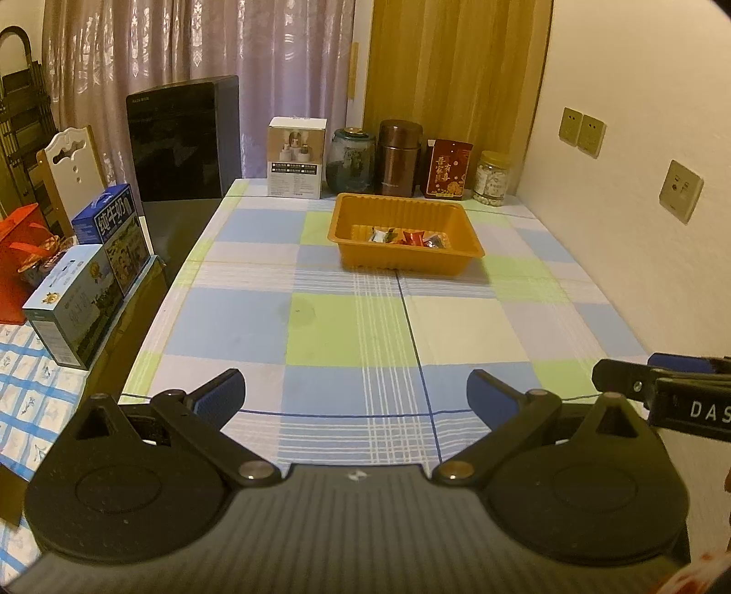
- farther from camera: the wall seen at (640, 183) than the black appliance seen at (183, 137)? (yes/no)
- No.
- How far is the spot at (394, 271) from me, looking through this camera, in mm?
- Approximately 618 millimeters.
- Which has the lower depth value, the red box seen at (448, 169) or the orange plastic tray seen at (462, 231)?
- The orange plastic tray.
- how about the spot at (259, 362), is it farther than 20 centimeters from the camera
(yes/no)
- Yes.
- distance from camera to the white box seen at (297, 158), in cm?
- Approximately 75.9 centimeters.
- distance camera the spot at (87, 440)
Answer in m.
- Approximately 0.054 meters.
